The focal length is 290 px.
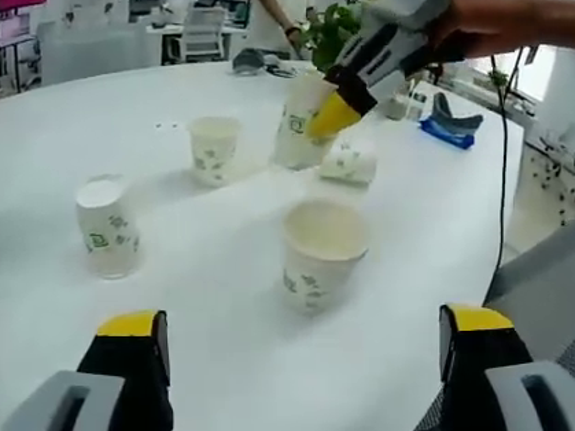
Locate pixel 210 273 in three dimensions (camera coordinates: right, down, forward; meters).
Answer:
(-0.080, 0.062, 0.294)

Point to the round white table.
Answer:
(7, 177)

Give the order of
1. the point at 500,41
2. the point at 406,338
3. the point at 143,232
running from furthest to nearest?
the point at 143,232 → the point at 406,338 → the point at 500,41

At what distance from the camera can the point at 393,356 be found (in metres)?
0.243

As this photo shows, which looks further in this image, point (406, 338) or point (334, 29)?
point (334, 29)

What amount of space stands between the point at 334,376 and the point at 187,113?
601 millimetres

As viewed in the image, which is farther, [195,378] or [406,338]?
[406,338]

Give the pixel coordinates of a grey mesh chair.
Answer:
(570, 273)

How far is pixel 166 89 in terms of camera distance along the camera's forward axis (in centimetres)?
73.6

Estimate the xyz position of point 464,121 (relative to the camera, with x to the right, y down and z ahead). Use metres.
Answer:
(0.517, -0.261, 0.700)

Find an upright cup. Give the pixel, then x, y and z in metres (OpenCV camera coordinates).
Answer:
[323, 253], at (0.026, 0.028, 0.214)

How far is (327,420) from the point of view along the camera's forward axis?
7.56 inches

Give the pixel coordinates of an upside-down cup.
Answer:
(106,228)

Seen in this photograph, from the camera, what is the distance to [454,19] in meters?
0.163

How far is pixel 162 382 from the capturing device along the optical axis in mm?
75

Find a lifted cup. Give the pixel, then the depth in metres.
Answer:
(302,118), 0.255 metres

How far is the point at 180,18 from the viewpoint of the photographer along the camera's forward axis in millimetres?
2892

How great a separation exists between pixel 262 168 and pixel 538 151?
532.3cm

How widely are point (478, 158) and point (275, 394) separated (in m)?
0.800

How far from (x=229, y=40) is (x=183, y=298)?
127.99 inches

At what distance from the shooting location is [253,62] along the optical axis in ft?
3.119

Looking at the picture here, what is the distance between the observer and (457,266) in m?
0.347
